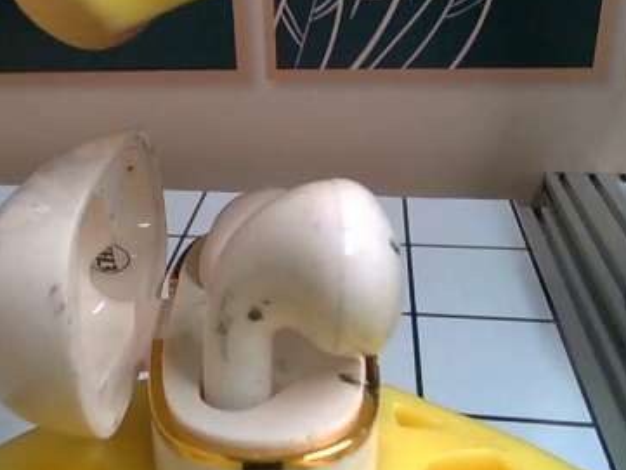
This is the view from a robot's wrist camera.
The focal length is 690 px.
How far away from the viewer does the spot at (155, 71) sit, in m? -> Looks like 0.713 metres.
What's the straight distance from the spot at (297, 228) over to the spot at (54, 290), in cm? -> About 2.5 centimetres, straight-line.
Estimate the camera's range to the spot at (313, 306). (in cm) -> It's about 6.5 centimetres away.
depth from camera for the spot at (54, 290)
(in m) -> Close to 0.067 metres.
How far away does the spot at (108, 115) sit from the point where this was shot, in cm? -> Maybe 74.0 centimetres.
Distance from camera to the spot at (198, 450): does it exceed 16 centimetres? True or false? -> false
